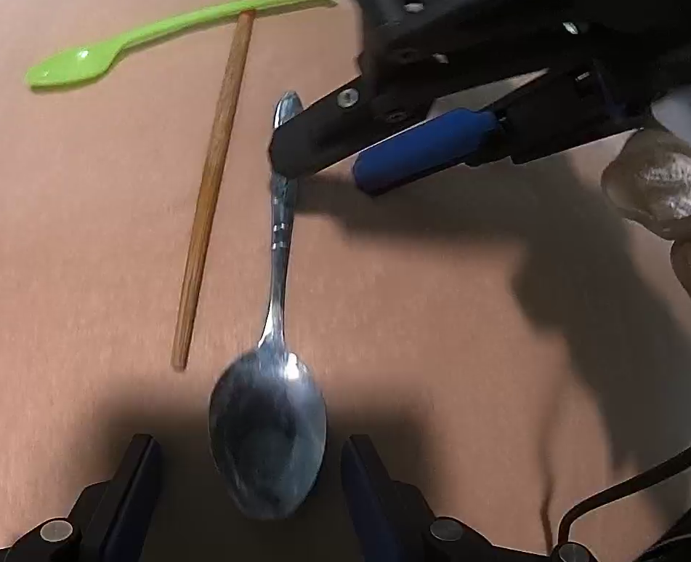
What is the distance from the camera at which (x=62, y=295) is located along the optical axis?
4.81 inches

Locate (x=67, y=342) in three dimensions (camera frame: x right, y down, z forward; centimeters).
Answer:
(-8.5, 1.8, 11.7)

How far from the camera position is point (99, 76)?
0.530ft

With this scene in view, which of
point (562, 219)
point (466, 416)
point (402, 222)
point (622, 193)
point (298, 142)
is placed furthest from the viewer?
point (562, 219)

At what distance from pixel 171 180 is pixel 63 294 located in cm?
5.7

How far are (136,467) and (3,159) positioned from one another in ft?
0.439

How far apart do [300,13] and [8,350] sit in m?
0.225

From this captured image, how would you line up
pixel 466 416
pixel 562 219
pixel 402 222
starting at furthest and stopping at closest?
pixel 562 219, pixel 402 222, pixel 466 416

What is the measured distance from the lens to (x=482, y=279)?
0.183m

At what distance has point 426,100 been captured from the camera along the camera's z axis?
0.106 m

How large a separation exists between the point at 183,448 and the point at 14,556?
2.73 inches

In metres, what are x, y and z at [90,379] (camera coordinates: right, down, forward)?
(-0.076, 0.029, 0.116)

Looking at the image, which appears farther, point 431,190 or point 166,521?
point 431,190

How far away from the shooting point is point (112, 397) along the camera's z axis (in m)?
0.116

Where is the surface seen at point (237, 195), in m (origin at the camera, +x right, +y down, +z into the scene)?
(-0.038, -0.032, 0.158)

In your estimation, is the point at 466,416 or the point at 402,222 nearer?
the point at 466,416

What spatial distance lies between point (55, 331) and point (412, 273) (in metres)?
0.128

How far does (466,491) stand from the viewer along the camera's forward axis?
5.67 inches

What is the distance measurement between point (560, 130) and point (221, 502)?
0.548 ft

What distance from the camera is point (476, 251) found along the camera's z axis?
0.188 metres

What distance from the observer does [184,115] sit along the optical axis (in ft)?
0.544

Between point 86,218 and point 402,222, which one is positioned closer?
point 86,218

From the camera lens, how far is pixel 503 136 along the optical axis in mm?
155
